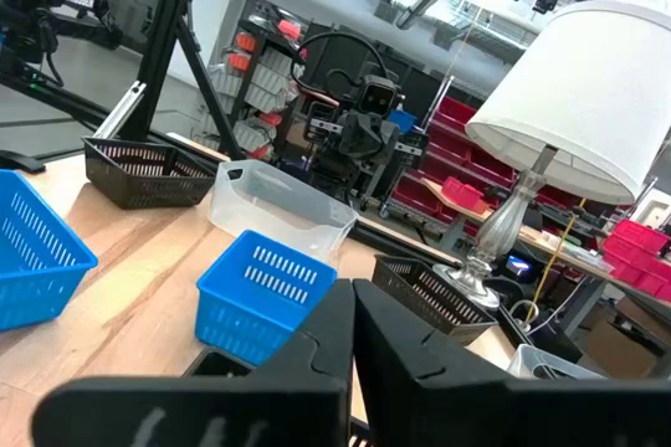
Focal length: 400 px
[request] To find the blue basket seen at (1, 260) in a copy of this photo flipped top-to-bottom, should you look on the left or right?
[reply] left
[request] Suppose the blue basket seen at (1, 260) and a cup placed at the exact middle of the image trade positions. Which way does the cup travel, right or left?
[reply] left
